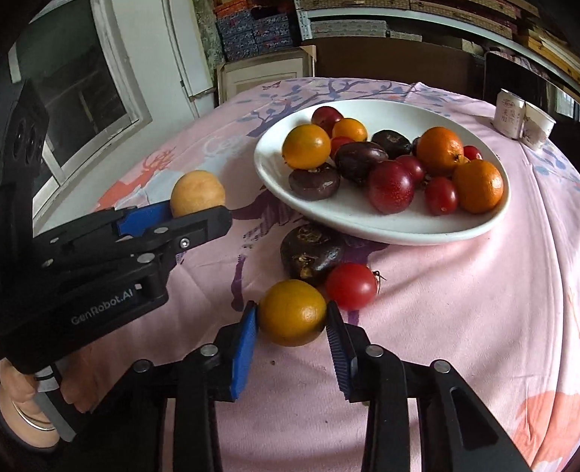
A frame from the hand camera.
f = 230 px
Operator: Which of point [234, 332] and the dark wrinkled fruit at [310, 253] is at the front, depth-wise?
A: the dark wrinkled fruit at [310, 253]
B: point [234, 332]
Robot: B
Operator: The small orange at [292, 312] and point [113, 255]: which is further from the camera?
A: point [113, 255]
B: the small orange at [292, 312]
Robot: B
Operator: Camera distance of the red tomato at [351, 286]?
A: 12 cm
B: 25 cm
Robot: A
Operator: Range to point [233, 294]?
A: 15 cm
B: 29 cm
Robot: A
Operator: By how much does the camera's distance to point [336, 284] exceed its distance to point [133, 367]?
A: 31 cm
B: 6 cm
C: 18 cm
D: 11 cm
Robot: B
